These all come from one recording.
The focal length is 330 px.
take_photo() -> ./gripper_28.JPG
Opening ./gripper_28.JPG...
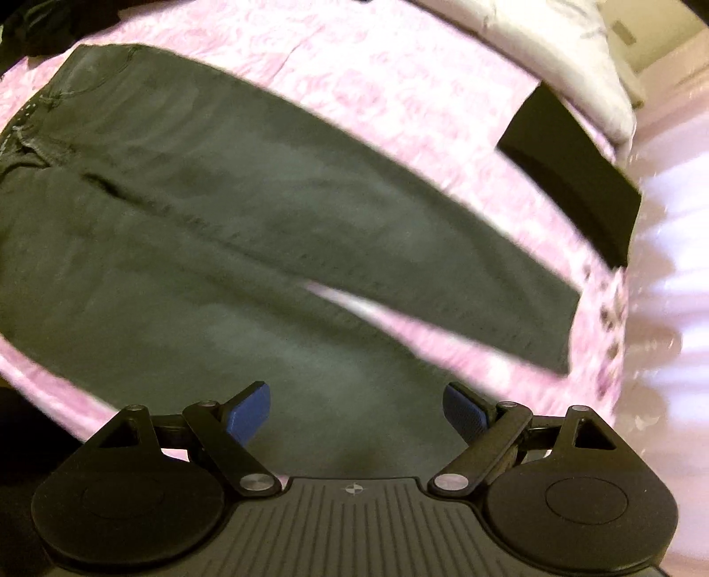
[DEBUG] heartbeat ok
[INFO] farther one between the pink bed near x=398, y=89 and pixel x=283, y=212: pink bed near x=398, y=89
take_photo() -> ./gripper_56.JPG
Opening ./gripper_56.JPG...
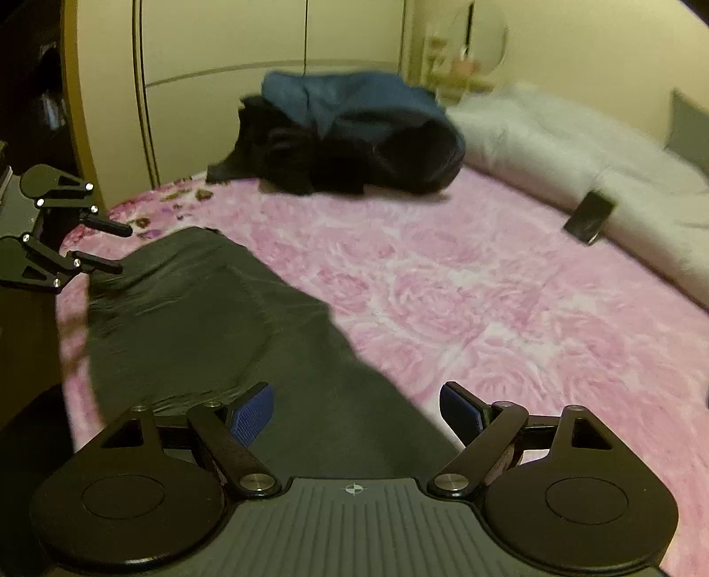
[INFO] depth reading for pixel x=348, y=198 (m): 0.564
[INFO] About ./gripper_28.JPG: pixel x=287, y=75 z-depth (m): 0.372
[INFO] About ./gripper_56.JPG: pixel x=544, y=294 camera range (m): 0.361
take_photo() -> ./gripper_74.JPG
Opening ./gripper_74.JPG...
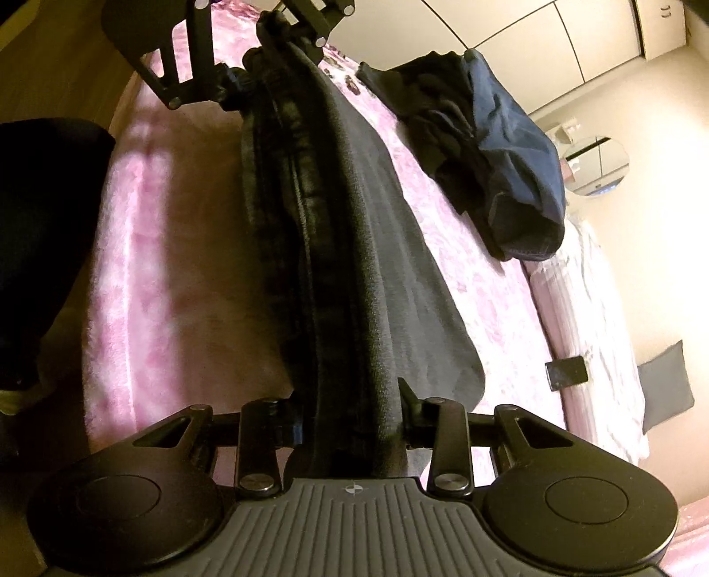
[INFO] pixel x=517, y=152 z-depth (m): 0.490
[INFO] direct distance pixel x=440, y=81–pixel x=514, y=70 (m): 1.402
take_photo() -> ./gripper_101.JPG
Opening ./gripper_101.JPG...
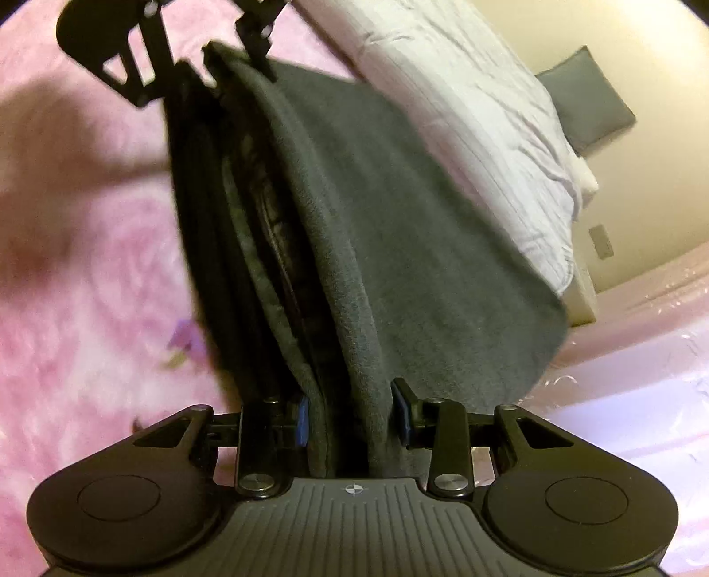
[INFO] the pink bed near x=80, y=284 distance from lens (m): 0.122
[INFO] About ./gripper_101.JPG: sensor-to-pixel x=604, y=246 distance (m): 1.260
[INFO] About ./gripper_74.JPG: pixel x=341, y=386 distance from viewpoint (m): 0.104
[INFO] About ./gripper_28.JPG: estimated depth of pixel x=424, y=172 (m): 0.414
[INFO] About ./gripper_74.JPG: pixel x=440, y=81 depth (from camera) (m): 0.537
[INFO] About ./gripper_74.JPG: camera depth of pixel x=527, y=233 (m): 0.571
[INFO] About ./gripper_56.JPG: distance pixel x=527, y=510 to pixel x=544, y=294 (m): 0.378
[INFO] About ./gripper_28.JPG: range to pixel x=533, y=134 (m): 0.437
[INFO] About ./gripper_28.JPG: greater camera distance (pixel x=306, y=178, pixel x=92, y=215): pixel x=306, y=178
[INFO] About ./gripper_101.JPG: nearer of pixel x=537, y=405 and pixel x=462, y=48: pixel x=462, y=48
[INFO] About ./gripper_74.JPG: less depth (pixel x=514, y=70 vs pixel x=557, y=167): pixel x=557, y=167
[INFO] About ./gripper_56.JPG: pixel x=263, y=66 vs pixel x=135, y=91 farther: pixel x=263, y=66
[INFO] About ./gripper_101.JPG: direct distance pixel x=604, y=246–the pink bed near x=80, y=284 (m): 1.784
